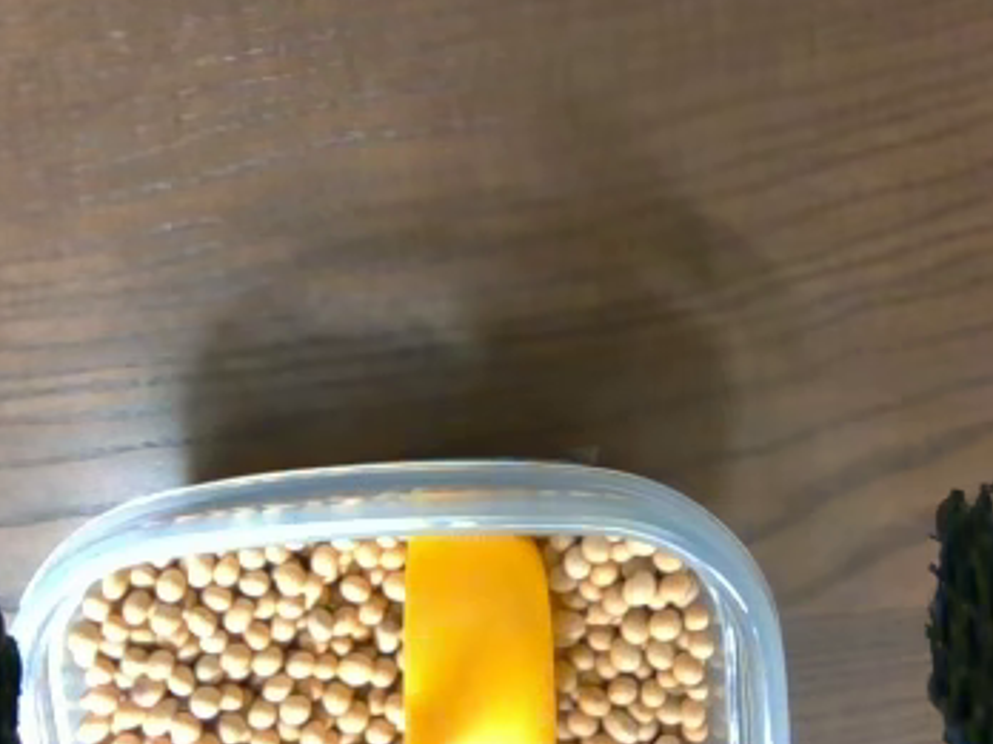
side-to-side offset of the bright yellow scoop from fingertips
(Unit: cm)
Right: 0.9 centimetres.
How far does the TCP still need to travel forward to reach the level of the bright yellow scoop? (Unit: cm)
7.3 centimetres.
